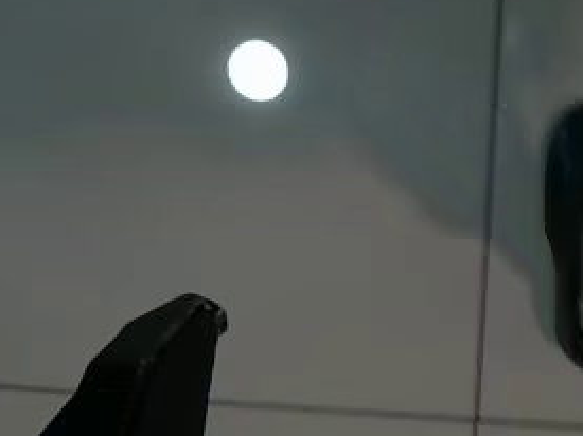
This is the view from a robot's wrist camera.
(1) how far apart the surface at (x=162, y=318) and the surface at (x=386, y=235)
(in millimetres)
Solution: It's about 548mm.
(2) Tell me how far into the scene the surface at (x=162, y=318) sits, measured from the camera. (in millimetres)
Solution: It's 103mm away.
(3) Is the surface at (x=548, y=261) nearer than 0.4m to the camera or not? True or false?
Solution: False.
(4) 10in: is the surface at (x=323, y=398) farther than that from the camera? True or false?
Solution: True.
